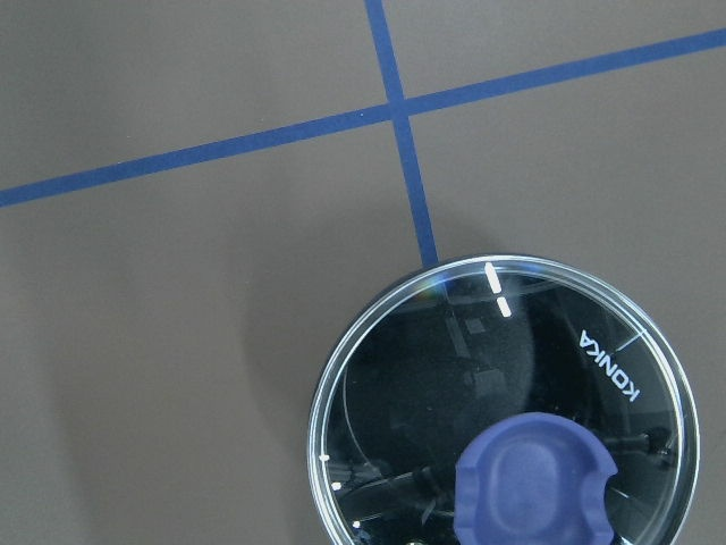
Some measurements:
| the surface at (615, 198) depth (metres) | 0.319 |
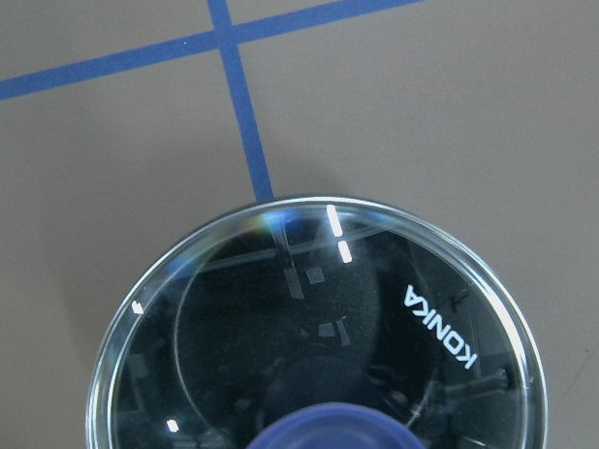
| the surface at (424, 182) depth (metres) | 0.256 |
